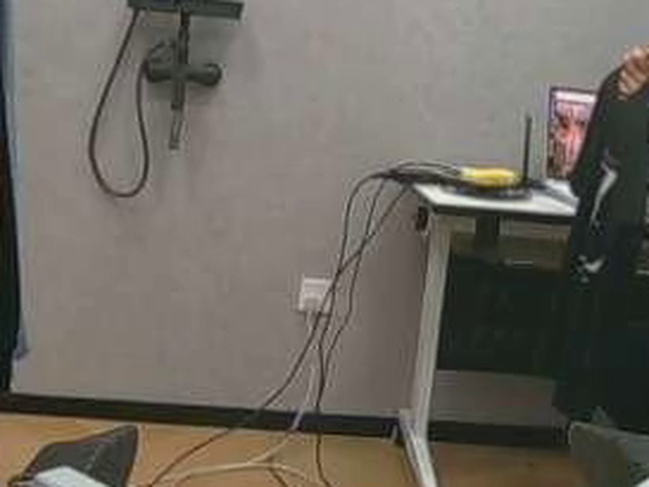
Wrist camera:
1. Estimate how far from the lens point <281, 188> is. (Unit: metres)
The camera is 2.447 metres from point <281, 188>.
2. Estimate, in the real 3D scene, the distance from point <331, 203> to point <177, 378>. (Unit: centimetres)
About 63.0 centimetres, straight-line.
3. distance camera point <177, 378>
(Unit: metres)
The camera is 2.527 metres from point <177, 378>.
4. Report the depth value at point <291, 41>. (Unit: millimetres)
2374 millimetres or so.
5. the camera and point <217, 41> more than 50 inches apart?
yes
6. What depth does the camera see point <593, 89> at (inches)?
It's 96.1 inches away.
